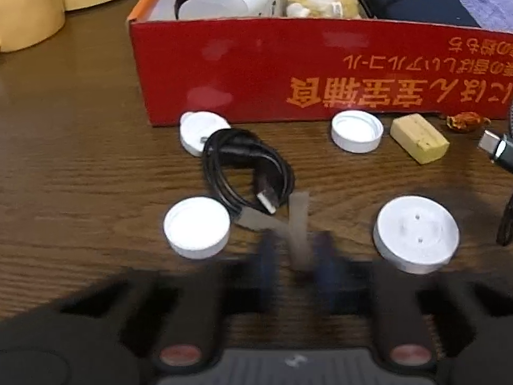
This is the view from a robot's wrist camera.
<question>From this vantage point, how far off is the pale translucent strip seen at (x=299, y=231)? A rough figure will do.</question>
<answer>18cm</answer>
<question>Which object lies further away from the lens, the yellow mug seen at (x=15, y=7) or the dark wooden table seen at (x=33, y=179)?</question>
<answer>The yellow mug</answer>
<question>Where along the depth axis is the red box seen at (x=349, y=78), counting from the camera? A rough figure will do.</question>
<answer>22cm</answer>
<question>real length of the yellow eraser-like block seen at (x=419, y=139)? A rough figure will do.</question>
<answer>4cm</answer>
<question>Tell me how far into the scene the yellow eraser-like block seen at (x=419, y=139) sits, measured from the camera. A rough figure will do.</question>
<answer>22cm</answer>
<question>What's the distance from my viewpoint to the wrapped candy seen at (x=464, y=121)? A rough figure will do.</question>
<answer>24cm</answer>
